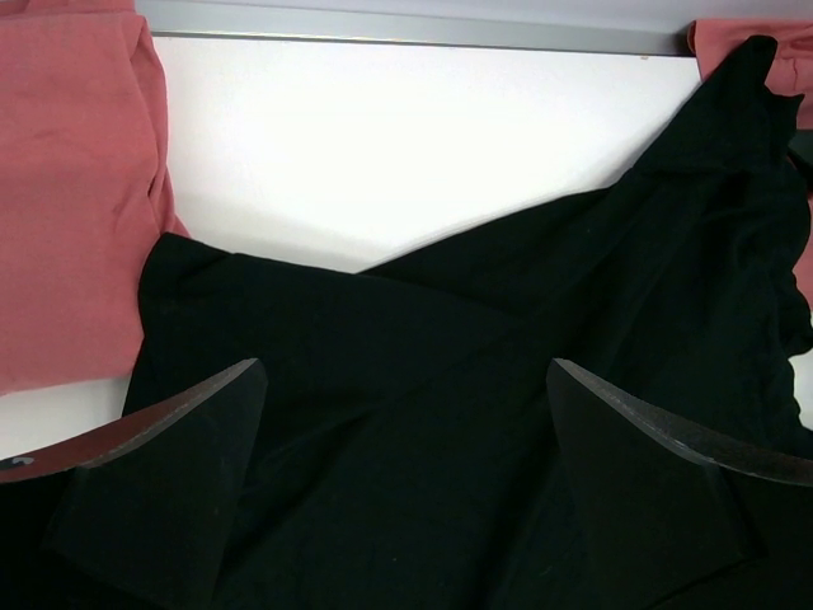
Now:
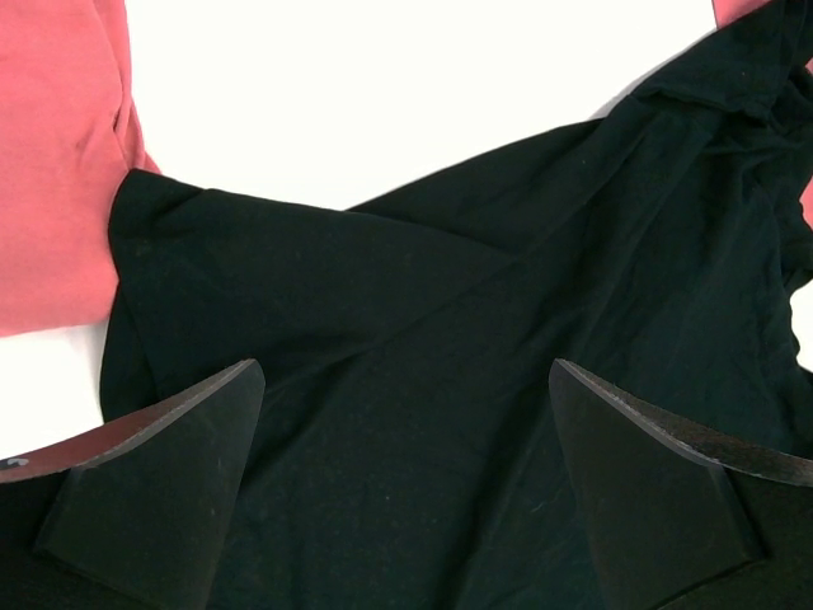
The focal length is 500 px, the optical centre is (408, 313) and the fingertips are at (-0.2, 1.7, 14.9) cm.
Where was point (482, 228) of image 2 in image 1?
[490, 291]
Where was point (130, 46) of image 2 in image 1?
[167, 120]
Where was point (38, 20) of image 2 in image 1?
[88, 100]
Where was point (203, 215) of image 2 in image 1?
[228, 277]
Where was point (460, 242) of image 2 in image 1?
[469, 305]
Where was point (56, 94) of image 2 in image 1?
[98, 163]
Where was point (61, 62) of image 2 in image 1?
[105, 135]
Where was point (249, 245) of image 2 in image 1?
[270, 307]
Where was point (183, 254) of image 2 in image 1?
[207, 314]
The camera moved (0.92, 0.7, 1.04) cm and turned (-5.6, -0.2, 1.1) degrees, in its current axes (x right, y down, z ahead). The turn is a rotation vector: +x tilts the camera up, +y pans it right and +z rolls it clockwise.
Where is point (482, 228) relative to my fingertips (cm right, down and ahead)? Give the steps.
Same point in image 1: (490, 291)
Lens distortion: small
Without the rotation = (490, 291) rotated by (5.6, 0.2, -1.1) degrees = (492, 240)
Parallax in y = 240 - 228 = 12 px
Pixels from centre = 240 - 313 = -73 px
Depth = (focal length * move down - pixels from centre * move ahead) / parallax = (500 * 0.7 - (-73) * 1.04) / 12 = (350 - (-75.92)) / 12 = 425.92 / 12 = 35.5 cm
Right of the camera = (x - centre x) * depth / focal length = (482 - 408) * 35.5 / 500 = 5.3 cm
Down from the camera = (y - centre y) * depth / focal length = (228 - 313) * 35.5 / 500 = -6.0 cm
From the fingertips = (right, down, depth) - fingertips = (5.3, -6.0, 35.5) - (-0.2, 1.7, 14.9) = (5.5, -7.7, 20.6) cm
Would closing now pinch that exact spot? no
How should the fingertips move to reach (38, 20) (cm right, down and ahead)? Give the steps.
Same point in image 1: (88, 100)
Lens distortion: small
Without the rotation = (88, 100) rotated by (5.6, 0.2, -1.1) degrees = (71, 47)
Parallax in x = 71 - 38 = 33 px
Pixels from centre = 71 - 408 = -337 px
Depth = (focal length * move right - pixels from centre * move ahead) / parallax = (500 * 0.92 - (-337) * 1.04) / 33 = (460 - (-350.48)) / 33 = 810.48 / 33 = 24.6 cm
Right of the camera ~ -18.4 cm
Down from the camera ~ -14.6 cm
From the fingertips = (right, down, depth) - fingertips = (-18.4, -14.6, 24.6) - (-0.2, 1.7, 14.9) = (-18.2, -16.3, 9.7) cm
Would closing now pinch that exact spot? no
